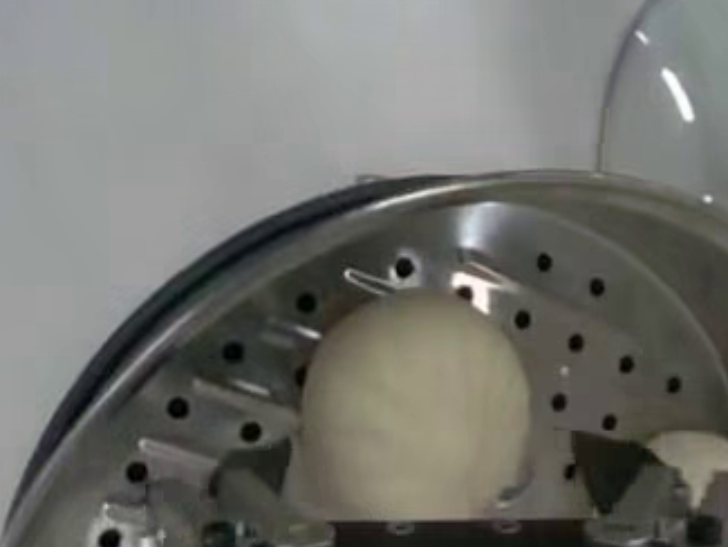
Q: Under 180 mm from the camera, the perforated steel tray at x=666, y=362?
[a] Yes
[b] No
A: b
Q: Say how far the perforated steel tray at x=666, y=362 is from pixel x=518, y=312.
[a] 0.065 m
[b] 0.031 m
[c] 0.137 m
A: a
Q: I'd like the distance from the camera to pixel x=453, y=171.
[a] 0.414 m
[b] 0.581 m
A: a
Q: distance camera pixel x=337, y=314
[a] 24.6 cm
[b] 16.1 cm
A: a
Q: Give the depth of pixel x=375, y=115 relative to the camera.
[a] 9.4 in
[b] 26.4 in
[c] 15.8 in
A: c
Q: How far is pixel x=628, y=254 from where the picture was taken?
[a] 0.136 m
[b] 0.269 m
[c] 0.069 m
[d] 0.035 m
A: b
